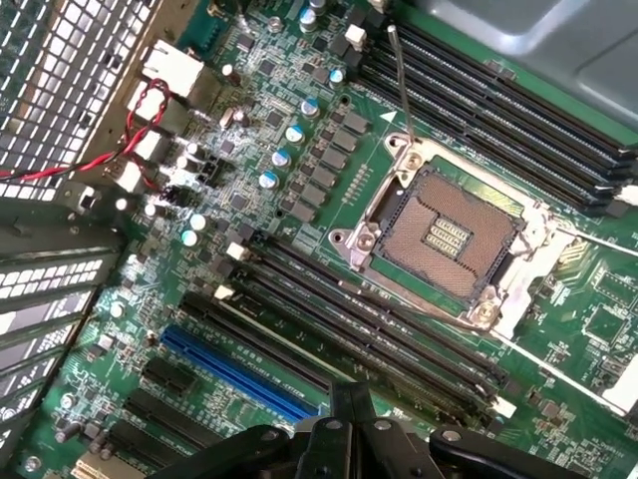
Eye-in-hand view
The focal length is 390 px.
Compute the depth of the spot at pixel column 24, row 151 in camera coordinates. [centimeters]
I'd say 14.4 cm.
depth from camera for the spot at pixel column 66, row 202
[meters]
It's 0.179 m away.
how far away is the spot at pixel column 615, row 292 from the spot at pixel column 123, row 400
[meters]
0.266 m or so.
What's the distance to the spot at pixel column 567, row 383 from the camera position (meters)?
Around 0.200 m.
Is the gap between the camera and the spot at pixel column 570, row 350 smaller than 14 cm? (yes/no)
No
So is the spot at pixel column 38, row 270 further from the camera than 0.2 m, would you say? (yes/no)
No
